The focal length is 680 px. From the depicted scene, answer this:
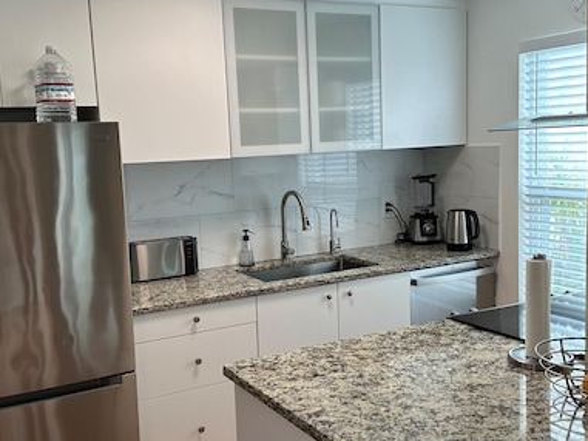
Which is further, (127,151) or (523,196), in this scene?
(523,196)

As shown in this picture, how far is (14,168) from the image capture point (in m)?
2.34

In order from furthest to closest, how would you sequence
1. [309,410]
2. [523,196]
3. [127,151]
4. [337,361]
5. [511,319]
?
[523,196], [127,151], [511,319], [337,361], [309,410]

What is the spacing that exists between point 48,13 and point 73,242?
0.94m

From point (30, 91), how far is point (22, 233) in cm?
64

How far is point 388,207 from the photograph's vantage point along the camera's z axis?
402 centimetres

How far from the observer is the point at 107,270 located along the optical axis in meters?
2.53

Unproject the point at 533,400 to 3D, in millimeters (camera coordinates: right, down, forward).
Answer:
(547, 411, 1554)

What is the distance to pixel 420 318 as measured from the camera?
3.45 meters

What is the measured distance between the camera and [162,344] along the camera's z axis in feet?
9.27

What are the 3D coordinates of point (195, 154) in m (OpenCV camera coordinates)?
(-0.44, -0.29, 3.05)

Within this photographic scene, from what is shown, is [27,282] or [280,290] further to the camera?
[280,290]

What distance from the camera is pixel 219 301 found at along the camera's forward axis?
292 cm

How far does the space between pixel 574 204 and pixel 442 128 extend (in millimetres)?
852

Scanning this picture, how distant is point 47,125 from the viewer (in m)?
2.38

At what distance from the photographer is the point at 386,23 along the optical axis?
3.52 meters

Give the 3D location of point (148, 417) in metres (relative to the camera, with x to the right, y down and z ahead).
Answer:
(-0.60, 0.82, 2.83)

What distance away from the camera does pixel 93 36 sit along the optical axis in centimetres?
279

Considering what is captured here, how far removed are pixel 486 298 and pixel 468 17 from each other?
5.03 ft

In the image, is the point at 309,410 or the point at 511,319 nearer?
the point at 309,410

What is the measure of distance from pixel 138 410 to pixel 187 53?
153 centimetres

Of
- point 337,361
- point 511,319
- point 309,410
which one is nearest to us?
point 309,410

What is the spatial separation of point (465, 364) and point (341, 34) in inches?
82.0
